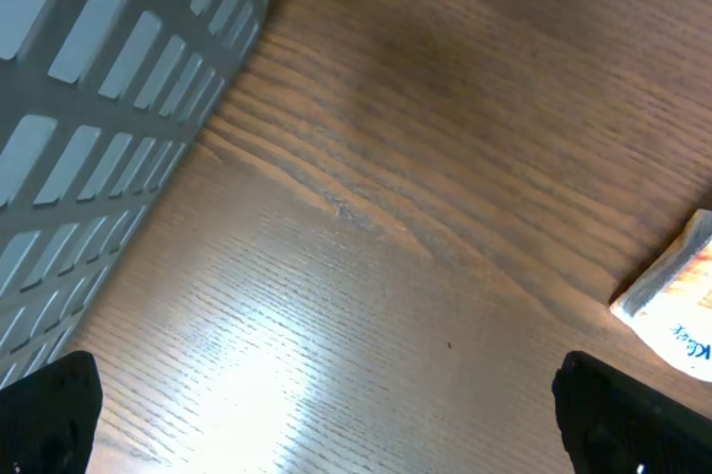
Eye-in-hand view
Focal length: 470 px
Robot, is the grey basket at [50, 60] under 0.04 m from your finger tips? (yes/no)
No.

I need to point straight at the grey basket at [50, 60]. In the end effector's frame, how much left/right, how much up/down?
Left: 0.066 m; up: 0.056 m.

